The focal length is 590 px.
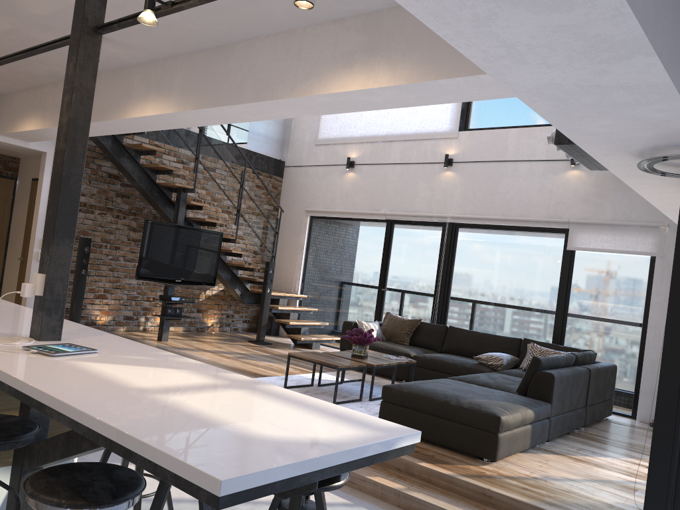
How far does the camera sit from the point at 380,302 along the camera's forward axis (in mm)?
8672

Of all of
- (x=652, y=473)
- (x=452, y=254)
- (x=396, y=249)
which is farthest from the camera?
(x=396, y=249)

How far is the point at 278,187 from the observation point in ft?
33.0

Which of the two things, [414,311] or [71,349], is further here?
[414,311]

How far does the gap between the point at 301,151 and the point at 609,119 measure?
750cm

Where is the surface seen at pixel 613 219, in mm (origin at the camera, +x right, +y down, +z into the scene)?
(3112, -508, 6706)

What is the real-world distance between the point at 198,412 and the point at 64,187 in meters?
1.42

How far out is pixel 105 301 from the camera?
25.6 ft

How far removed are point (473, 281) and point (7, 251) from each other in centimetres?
659

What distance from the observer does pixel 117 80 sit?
503cm

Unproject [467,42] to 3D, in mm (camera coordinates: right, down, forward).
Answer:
(456, -792, 2103)

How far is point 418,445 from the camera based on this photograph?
4296 millimetres

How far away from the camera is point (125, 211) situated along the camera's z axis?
7.91 m

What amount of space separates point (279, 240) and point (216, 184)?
2.37 metres

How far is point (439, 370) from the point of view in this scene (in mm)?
6546

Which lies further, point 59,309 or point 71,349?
point 59,309

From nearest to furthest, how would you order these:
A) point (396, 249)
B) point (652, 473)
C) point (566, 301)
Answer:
point (652, 473), point (566, 301), point (396, 249)

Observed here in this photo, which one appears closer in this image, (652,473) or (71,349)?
(71,349)

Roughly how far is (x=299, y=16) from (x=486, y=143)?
479 centimetres

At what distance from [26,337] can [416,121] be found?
6.81m

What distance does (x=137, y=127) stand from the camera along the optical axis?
520 centimetres

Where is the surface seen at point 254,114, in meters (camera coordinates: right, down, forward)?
(-0.61, -1.07, 4.21)

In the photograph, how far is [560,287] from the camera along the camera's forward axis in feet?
23.2
